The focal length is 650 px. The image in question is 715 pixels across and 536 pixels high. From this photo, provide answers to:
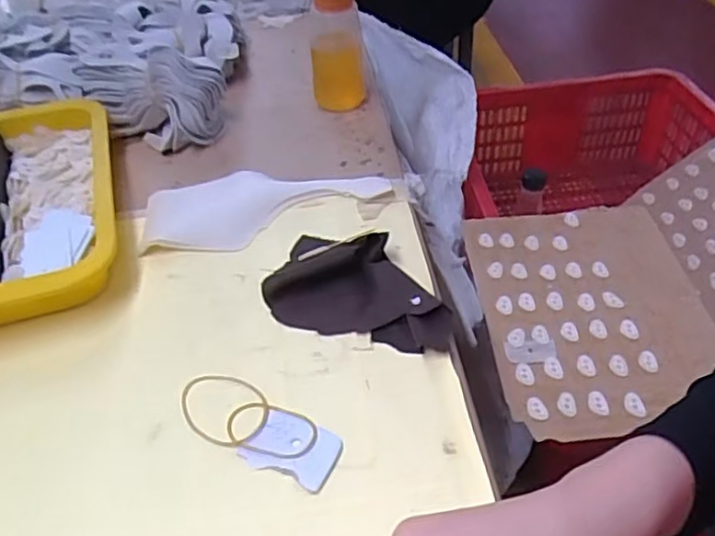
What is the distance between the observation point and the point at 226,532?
1.122ft

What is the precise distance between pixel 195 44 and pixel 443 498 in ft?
1.739

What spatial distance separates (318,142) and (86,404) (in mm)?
313

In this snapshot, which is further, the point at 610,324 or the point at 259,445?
the point at 610,324

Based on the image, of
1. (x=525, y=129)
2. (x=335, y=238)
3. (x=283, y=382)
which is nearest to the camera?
(x=283, y=382)

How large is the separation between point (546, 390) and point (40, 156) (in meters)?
0.510

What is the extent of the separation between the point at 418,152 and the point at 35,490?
693 mm

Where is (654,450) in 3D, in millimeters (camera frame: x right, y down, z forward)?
(137, 84, 296)

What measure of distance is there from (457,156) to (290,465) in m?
0.584

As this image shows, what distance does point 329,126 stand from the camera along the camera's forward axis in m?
0.624

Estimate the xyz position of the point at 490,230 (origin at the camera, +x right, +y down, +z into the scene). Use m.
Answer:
(0.167, -0.047, 0.804)

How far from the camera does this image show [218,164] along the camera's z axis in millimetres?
592

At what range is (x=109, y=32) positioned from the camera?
70.7cm

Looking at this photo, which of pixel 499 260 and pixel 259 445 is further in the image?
pixel 499 260

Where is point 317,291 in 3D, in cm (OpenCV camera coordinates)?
(-2.7, 1.7, 45.5)

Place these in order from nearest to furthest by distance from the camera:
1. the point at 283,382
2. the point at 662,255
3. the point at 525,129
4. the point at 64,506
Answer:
the point at 64,506
the point at 283,382
the point at 662,255
the point at 525,129

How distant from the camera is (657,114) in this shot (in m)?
1.116

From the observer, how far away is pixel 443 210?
2.761 feet

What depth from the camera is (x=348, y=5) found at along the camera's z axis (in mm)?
583

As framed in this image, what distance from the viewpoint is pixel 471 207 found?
1.206 m

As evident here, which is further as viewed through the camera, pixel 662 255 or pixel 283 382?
pixel 662 255

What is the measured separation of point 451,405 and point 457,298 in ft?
0.844

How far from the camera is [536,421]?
0.610 meters
